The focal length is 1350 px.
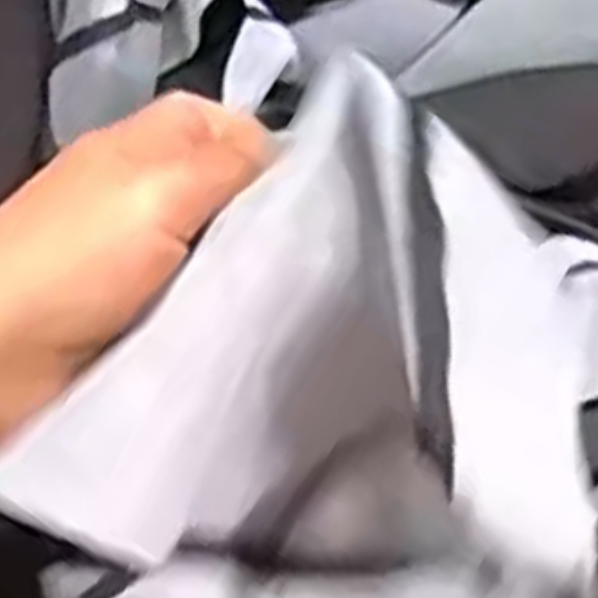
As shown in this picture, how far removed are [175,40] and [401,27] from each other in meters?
0.14

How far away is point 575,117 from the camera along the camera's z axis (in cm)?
66.5

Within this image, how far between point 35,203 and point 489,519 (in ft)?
0.52

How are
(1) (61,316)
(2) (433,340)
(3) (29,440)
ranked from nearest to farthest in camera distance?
1. (3) (29,440)
2. (1) (61,316)
3. (2) (433,340)

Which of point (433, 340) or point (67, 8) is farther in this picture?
point (67, 8)

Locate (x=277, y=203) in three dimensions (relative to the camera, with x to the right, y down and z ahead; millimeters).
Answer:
(-6, -25, 355)

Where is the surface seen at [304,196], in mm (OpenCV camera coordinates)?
(1, -28, 363)

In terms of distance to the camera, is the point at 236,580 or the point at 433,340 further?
the point at 236,580

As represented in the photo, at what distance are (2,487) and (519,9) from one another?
1.584ft

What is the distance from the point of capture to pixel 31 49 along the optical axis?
67.4cm

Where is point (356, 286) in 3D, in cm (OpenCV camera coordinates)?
(1.7, -0.4, 40.2)

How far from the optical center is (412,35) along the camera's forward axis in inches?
28.07

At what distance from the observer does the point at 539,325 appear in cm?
41.2

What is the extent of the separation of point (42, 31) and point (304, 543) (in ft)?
1.20

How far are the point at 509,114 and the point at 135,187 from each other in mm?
341

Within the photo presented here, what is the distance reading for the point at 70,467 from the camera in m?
0.30

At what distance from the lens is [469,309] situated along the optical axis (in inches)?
15.90

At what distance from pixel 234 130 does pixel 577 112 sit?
0.30 m

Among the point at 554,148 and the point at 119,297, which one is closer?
the point at 119,297

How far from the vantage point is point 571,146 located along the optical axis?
0.67 metres

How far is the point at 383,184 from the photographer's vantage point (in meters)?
0.39

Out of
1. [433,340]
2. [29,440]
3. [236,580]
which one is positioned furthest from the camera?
[236,580]

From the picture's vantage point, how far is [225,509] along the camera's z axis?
411mm
